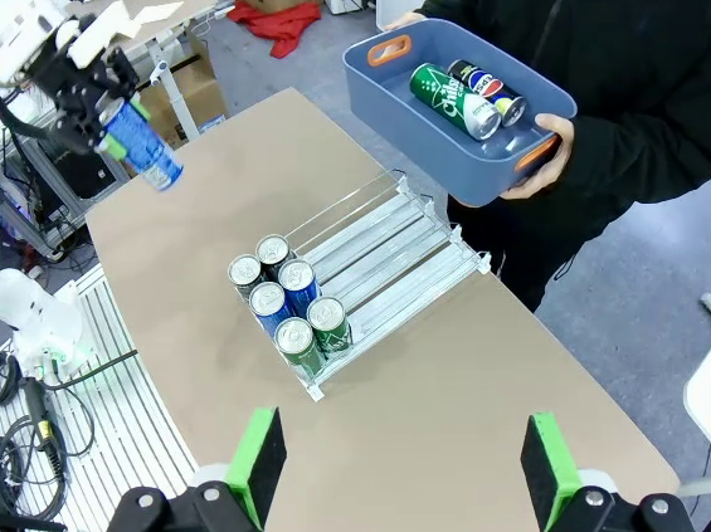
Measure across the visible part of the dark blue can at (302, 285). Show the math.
Real size ≈ 4.7 cm
Edges: (285, 294), (314, 280)
Size in pixels = √((314 - 285)² + (294 - 280)²) = 32 px
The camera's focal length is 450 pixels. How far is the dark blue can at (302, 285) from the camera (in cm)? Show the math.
Distance from the camera = focal length · real size / size in pixels = 450 · 4.7 / 32 = 66.1 cm
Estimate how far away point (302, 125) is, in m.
0.96
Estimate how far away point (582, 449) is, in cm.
65.2
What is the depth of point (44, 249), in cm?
167.2
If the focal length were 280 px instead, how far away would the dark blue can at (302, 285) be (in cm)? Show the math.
Distance from the camera = focal length · real size / size in pixels = 280 · 4.7 / 32 = 41.1 cm
